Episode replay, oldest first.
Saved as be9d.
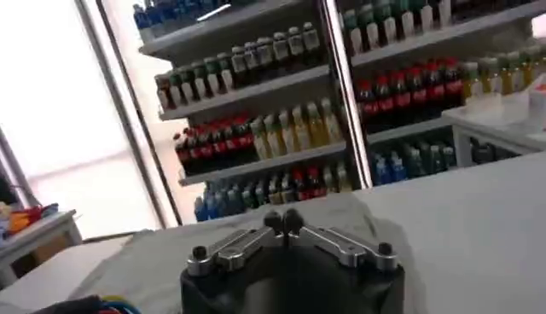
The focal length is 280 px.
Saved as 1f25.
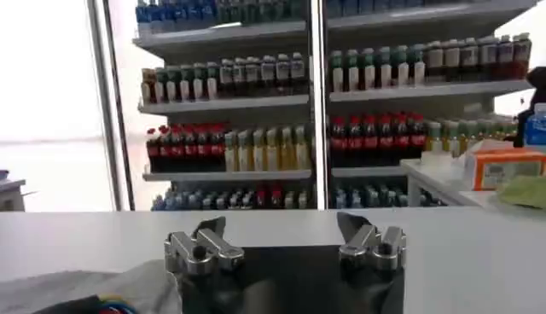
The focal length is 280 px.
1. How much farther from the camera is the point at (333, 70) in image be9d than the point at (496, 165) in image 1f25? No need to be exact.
0.5m.
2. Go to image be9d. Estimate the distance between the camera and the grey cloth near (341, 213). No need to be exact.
0.5m.
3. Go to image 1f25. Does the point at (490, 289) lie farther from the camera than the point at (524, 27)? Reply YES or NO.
NO.
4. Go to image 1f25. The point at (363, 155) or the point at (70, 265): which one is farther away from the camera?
The point at (363, 155).
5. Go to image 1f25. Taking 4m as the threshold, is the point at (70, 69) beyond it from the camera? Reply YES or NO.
NO.
